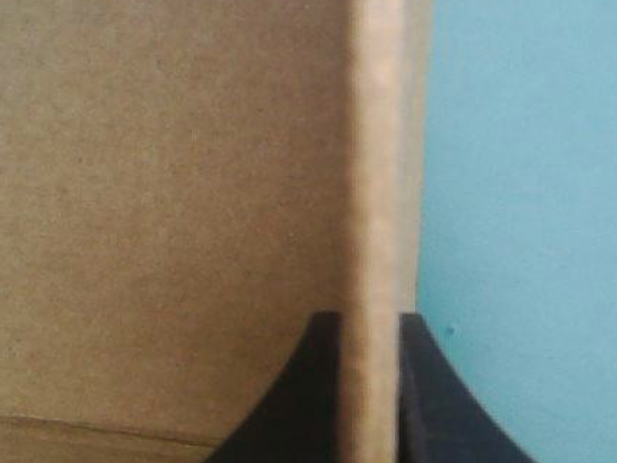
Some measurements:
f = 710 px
Pixel (596, 48) vs pixel (456, 391): how much deeper into the scene is the first? Measure in millimeters. Answer in a sentence. Pixel (596, 48) is more remote from the camera than pixel (456, 391) by 243 mm.
Please tell me the depth of pixel (584, 38) as seen from the camera. Measure in millimeters. Answer in a sentence. The distance from the camera to pixel (584, 38) is 336 mm.
I want to know how far pixel (529, 388) is from pixel (577, 133). Measure in millimeters. Answer in a sentence. The straight-line distance between pixel (529, 388) and pixel (577, 133) is 123 mm.
Kindly provide the distance between pixel (539, 178) and pixel (519, 408). Measure in millimeters. Answer in a sentence. As the crow flies, pixel (539, 178) to pixel (519, 408) is 109 mm.
Work out how far pixel (577, 133) is from the camera's viewpoint. Measure in millimeters. Answer in a sentence. The estimated depth of pixel (577, 133) from the camera is 335 mm.
What's the distance between pixel (584, 38) and pixel (456, 391)? Measure in millimeters. Answer in a sentence. A straight line from pixel (584, 38) to pixel (456, 391) would be 294 mm long.
Pixel (529, 388) — depth? Measure in millimeters. Answer in a sentence. Relative to the camera, pixel (529, 388) sits at a depth of 332 mm.
